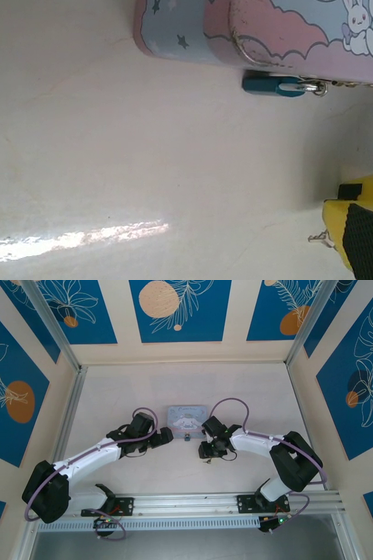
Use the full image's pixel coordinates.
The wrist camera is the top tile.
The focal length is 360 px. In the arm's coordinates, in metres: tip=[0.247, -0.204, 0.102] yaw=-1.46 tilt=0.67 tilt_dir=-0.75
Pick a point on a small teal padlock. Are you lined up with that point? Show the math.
Small teal padlock: pixel (276, 84)
Spot straight below the gripper: (72, 159)
Offset right in the picture ≈ 0.101 m
Offset up in the picture ≈ 0.032 m
Picture right, in the arm's axes = (cos(yaw), sin(yaw)) = (cos(-1.46), sin(-1.46)) = (0.111, -0.994)
Picture up, in the arm's axes = (-sin(yaw), cos(yaw)) = (0.994, 0.111)
Move = offset right × picture right + offset up × picture up = 0.101 × (0.111, -0.994) + 0.032 × (0.994, 0.111) = (0.043, -0.097) m
Target = tip + move = (0.247, -0.204) + (0.043, -0.097) = (0.290, -0.301) m
Distance to move = √(0.043² + (-0.097)²) = 0.106 m
Lined up (within 0.02 m)? 0.106 ≥ 0.02, so no
